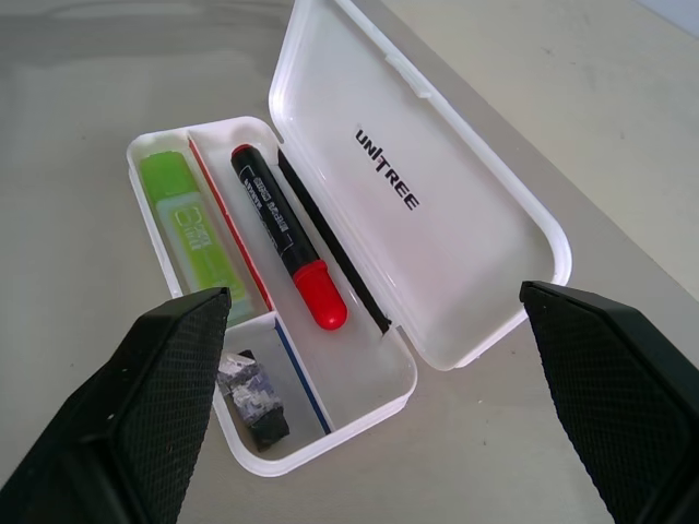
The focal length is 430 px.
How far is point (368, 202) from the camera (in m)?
0.229
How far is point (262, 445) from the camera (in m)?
0.182
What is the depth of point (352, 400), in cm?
20.6
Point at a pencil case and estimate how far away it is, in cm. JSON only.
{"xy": [436, 207], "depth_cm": 19.2}
